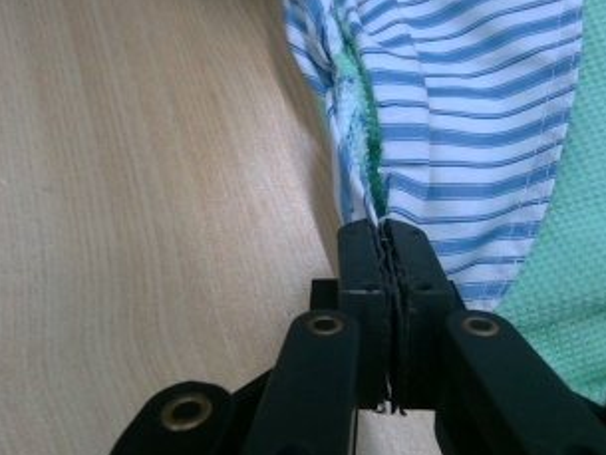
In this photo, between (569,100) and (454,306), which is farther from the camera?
(569,100)

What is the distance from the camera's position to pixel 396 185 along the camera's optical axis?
98mm

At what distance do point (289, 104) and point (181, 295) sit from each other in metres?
0.068

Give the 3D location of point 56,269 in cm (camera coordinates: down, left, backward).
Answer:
(1.1, 6.3, -11.7)

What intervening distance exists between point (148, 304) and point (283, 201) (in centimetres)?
4.6

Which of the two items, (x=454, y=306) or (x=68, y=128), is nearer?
(x=454, y=306)

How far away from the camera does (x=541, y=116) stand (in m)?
0.128

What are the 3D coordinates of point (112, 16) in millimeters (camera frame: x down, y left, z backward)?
(-68, 61, -145)

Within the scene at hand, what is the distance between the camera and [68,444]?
0.342ft

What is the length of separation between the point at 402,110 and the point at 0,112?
113 mm

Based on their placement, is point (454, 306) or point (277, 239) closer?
point (454, 306)

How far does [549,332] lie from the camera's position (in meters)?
0.111

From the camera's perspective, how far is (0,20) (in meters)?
0.141

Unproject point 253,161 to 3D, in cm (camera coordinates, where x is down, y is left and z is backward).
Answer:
(-2.0, 1.5, -13.3)

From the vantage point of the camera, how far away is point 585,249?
0.394ft

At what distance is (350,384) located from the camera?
5.7 centimetres

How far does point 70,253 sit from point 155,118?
46 mm

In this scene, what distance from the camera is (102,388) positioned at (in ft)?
0.357

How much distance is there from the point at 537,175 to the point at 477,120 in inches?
0.94

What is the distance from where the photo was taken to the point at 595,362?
0.112 meters
